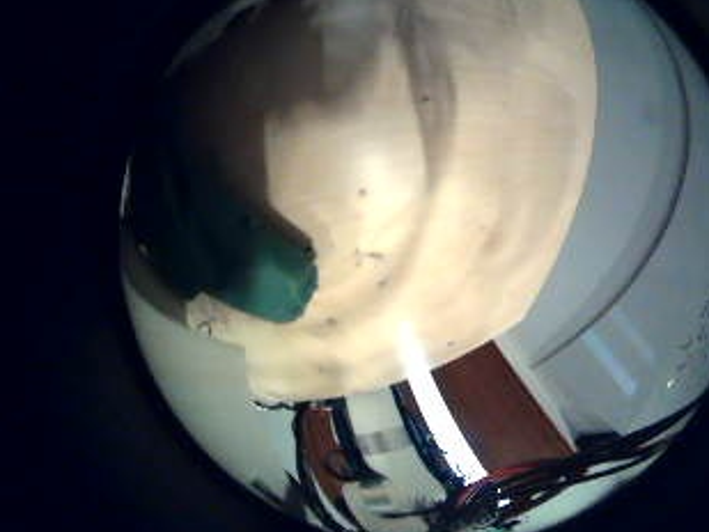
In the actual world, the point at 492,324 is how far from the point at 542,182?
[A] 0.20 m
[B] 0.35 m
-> A
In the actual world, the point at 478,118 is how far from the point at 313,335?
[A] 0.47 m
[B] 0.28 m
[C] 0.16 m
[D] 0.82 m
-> C
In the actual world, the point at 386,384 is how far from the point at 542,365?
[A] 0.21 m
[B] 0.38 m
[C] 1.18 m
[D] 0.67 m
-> C
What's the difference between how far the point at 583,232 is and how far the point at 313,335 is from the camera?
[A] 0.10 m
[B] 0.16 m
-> A
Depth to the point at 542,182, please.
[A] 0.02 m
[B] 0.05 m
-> B
